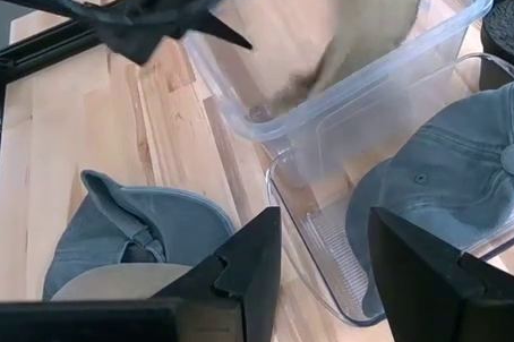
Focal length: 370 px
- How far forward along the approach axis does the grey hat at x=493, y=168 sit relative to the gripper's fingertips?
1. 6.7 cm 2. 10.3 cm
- 2
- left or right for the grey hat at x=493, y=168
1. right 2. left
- 1
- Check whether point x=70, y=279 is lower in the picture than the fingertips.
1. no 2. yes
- 2
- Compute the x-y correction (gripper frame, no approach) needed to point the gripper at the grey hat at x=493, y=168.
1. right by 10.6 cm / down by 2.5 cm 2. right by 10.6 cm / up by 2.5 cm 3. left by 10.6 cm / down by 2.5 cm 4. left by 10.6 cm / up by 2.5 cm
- 1
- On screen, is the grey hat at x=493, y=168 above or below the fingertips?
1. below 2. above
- 2
